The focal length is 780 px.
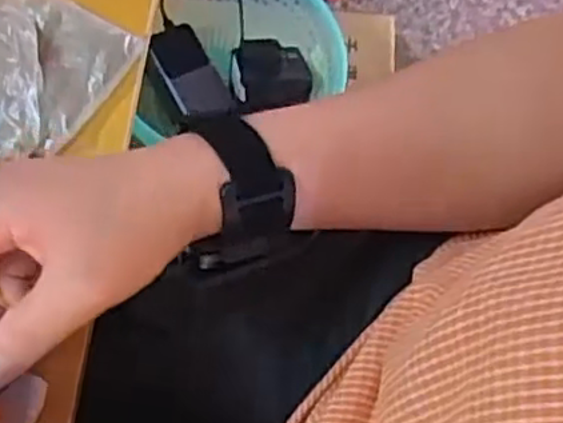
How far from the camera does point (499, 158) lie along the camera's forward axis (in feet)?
1.227

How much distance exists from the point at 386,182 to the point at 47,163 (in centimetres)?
15.5

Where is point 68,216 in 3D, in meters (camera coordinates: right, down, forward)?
(-0.086, 0.002, 0.310)

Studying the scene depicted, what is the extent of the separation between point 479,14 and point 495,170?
784mm

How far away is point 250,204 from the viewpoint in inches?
13.45

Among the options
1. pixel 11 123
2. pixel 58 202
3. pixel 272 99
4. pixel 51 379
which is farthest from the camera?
pixel 272 99

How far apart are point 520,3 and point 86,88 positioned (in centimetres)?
82.3

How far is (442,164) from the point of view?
0.375m

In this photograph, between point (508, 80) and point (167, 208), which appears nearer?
point (167, 208)

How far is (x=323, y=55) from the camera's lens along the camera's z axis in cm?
83.1

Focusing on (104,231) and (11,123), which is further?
(11,123)

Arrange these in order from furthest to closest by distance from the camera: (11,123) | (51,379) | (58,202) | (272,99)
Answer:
(272,99) → (11,123) → (51,379) → (58,202)

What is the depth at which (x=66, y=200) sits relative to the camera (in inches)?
12.29

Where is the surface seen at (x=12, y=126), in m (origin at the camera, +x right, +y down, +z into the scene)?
(-0.144, -0.047, 0.414)

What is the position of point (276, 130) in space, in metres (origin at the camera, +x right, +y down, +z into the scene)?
(-0.003, -0.036, 0.363)

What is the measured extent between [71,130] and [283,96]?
0.385 m

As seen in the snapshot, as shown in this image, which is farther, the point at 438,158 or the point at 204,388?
the point at 204,388

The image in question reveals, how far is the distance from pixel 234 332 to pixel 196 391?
0.039 meters

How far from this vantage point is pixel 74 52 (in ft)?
1.446

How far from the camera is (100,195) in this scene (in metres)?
0.318

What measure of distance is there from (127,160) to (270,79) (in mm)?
466

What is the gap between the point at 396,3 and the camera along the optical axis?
3.633 ft

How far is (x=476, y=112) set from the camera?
371mm
